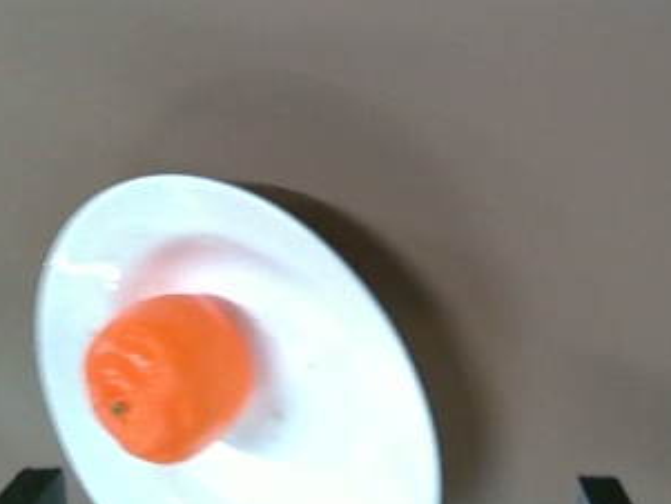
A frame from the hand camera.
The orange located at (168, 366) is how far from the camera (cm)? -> Estimated at 37.0 cm.
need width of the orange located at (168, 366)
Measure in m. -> About 0.072 m across.
